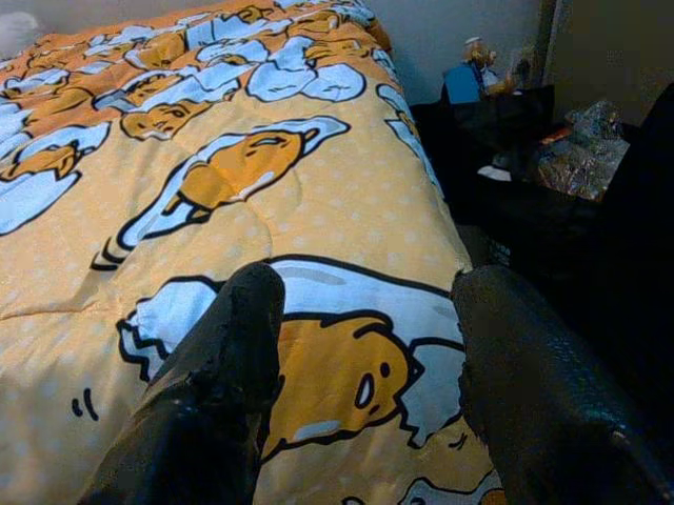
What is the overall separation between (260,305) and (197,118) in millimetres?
564

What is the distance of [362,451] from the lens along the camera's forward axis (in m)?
0.363

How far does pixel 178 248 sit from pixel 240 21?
0.817 meters

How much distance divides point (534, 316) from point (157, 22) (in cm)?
148.7

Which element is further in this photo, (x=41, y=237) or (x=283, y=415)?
(x=41, y=237)

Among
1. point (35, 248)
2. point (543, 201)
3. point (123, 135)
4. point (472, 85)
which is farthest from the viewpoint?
point (472, 85)

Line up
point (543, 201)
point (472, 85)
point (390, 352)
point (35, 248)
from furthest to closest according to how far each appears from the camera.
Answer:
1. point (472, 85)
2. point (543, 201)
3. point (35, 248)
4. point (390, 352)

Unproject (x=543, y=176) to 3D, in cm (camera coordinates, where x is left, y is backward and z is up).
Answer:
(-44.5, -91.2, 15.6)

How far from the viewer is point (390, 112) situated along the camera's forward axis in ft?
1.861

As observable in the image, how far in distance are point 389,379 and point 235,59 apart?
66.5 centimetres

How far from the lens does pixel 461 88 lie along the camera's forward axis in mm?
1259

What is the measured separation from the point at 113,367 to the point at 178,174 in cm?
22.3

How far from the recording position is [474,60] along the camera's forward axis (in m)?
1.268

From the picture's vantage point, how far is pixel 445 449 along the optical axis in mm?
398

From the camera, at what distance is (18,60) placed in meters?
1.194

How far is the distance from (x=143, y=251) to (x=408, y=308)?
24.1cm

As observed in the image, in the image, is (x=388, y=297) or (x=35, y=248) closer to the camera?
(x=388, y=297)

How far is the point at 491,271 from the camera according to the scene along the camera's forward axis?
9.5 centimetres

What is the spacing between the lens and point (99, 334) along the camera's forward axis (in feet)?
1.129

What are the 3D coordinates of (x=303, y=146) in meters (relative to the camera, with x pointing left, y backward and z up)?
(0.033, -0.464, 0.111)

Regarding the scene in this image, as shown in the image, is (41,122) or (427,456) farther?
(41,122)

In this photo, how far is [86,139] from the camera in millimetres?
600

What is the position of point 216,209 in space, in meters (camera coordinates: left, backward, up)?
(0.113, -0.411, 0.038)
